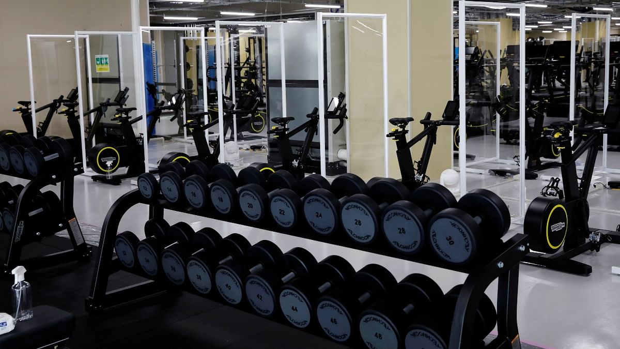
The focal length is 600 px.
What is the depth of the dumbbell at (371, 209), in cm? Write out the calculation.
Edges: (393, 179), (351, 239)
True span: about 29.0 cm
Span in the image = sqrt((393 - 351)^2 + (239 - 179)^2) = 73 px
Distance from the camera = focal length * true span / span in the image = 600 * 29.0 / 73 = 238.4 cm
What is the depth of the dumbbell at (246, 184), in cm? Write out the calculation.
Edges: (209, 193), (266, 193)
True span: about 27.7 cm
Span in the image = 266 - 209 = 57 px
Distance from the camera = focal length * true span / span in the image = 600 * 27.7 / 57 = 291.6 cm
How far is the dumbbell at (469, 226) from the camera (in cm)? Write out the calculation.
Edges: (433, 252), (505, 203)
True span: about 30.4 cm
Span in the image = sqrt((505 - 433)^2 + (252 - 203)^2) = 87 px
Distance from the camera = focal length * true span / span in the image = 600 * 30.4 / 87 = 209.7 cm
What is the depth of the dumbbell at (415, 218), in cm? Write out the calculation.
Edges: (439, 184), (393, 247)
True span: about 29.2 cm
Span in the image = sqrt((439 - 393)^2 + (247 - 184)^2) = 78 px
Distance from the camera = focal length * true span / span in the image = 600 * 29.2 / 78 = 224.6 cm
